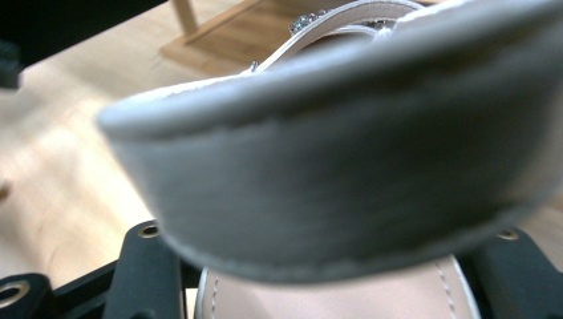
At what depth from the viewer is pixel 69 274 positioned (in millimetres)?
165

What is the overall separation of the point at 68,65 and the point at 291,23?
283 mm

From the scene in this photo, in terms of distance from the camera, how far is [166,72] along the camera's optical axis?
12.25 inches

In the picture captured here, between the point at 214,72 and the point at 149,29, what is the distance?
0.624 feet

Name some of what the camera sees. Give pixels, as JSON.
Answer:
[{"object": "blurred heel strap", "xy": [332, 165]}]

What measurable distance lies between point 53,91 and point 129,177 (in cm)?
19.9

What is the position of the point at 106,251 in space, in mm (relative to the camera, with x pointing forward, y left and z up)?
(172, 104, -56)

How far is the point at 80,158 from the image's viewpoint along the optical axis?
9.18 inches

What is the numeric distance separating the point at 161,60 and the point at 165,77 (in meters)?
0.044

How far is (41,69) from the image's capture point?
0.362m

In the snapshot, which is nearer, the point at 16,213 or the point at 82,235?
the point at 82,235

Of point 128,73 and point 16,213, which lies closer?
point 16,213

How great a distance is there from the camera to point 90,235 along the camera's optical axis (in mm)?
181

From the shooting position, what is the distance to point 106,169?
0.722ft

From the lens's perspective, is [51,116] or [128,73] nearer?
[51,116]

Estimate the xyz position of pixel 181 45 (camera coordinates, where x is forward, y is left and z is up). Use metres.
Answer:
(0.329, 0.114, 0.129)

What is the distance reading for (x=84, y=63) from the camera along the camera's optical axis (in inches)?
14.04

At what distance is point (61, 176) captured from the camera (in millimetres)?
222
